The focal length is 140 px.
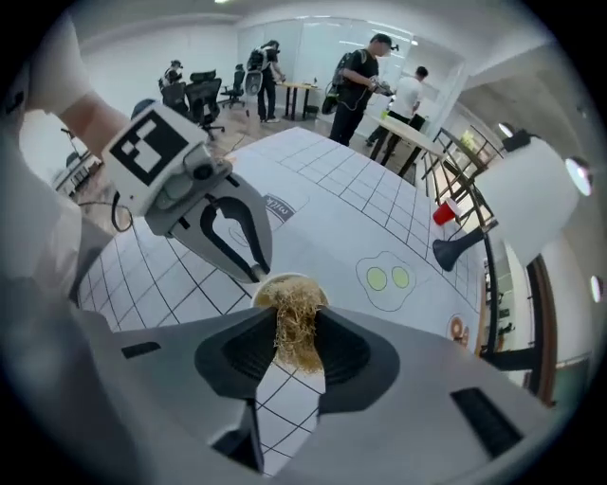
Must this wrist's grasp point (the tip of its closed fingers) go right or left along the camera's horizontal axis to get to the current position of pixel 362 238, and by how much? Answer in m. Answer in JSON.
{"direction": "right", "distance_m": 0.145}

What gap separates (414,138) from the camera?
962 mm

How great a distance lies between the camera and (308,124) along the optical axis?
255.3 centimetres

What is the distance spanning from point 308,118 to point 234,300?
3822 millimetres

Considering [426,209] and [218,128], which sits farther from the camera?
[218,128]

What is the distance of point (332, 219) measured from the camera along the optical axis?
1.050 feet

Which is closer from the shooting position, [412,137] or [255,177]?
[255,177]

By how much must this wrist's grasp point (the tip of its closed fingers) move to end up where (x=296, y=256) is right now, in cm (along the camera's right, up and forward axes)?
(-0.1, 1.9, 16.1)

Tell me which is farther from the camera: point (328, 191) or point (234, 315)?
point (328, 191)

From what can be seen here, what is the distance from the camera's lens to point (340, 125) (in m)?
1.495

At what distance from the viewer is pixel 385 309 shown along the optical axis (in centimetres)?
23.2

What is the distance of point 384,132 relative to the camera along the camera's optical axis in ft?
3.904

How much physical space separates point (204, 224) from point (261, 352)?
0.418 ft

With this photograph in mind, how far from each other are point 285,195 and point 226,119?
3515 millimetres

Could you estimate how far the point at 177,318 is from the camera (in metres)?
0.180

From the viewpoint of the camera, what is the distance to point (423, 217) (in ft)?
1.225

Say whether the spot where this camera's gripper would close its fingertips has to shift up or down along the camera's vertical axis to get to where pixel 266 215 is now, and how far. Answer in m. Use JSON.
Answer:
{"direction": "up", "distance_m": 0.079}

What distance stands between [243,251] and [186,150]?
19.5 centimetres

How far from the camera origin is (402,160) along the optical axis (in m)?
2.226

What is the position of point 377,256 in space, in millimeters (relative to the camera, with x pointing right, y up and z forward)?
(167, -39, 286)

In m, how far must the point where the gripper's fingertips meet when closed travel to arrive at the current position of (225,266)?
0.079

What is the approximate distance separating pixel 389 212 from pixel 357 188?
0.371ft

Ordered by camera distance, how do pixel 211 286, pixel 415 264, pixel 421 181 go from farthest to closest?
pixel 421 181 > pixel 415 264 > pixel 211 286

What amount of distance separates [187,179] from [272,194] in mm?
243

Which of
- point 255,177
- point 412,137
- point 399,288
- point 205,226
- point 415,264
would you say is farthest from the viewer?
point 412,137

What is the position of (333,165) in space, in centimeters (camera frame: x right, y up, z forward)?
(10.8, 24.0, 43.6)

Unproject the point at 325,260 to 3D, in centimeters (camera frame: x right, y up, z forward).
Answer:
(4.8, -4.1, 26.9)
